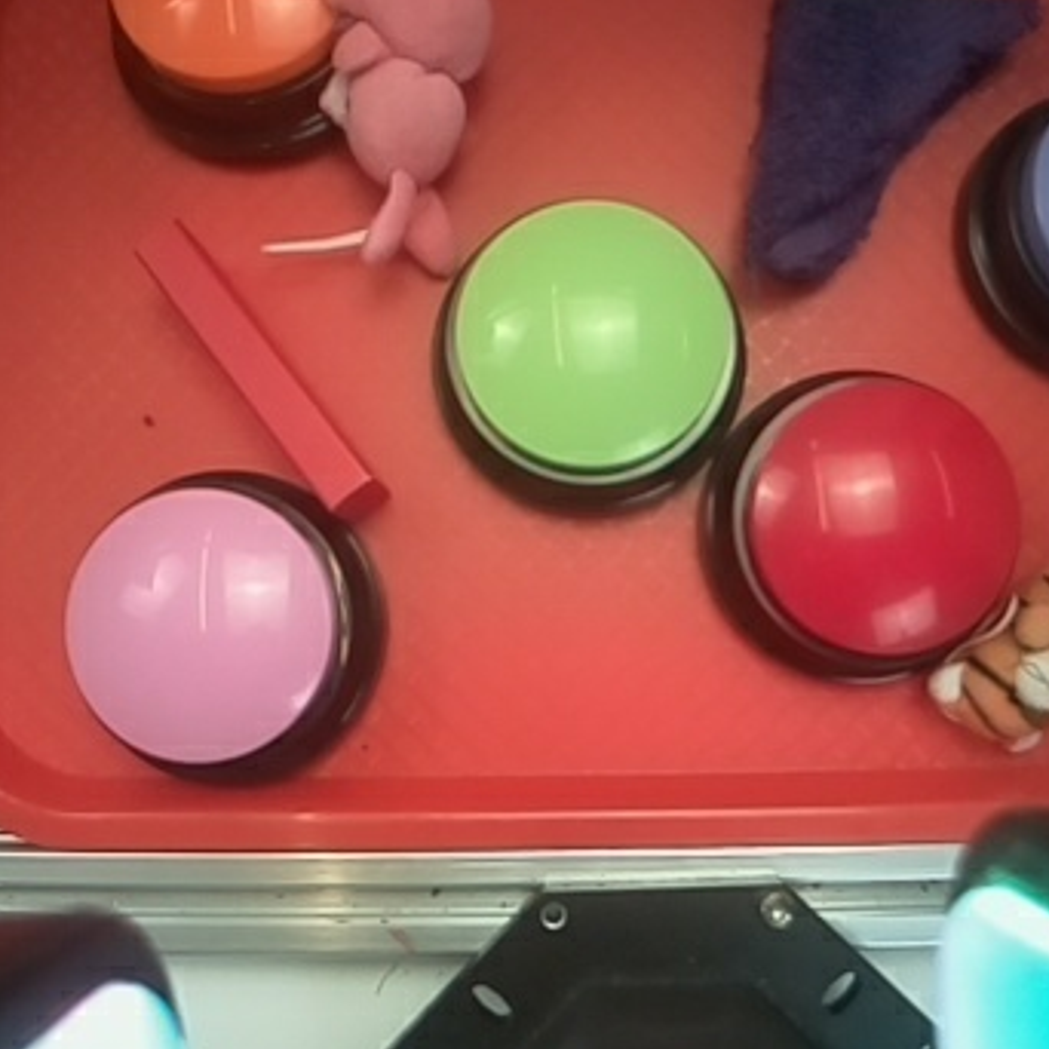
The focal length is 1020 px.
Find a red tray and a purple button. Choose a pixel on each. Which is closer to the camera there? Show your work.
Red tray: at (568, 703), depth: about 29.3 cm
Purple button: at (200, 599), depth: about 25.9 cm
Depths: 25.9 < 29.3
Closer to the camera: purple button
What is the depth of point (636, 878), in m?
0.284
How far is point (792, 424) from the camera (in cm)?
27.0
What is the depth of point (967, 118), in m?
0.304
